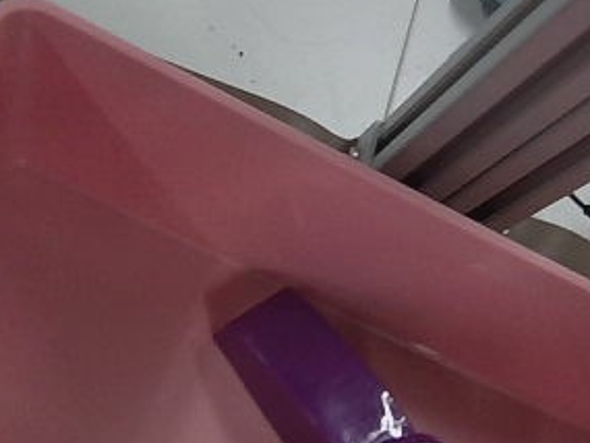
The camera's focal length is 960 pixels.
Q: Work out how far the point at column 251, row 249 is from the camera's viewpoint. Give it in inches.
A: 14.4 inches
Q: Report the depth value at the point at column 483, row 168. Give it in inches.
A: 13.8 inches
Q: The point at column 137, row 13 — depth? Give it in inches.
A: 20.6 inches
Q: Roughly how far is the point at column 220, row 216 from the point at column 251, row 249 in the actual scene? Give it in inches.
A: 0.9 inches
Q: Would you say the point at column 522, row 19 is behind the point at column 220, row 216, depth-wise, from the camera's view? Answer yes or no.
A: No
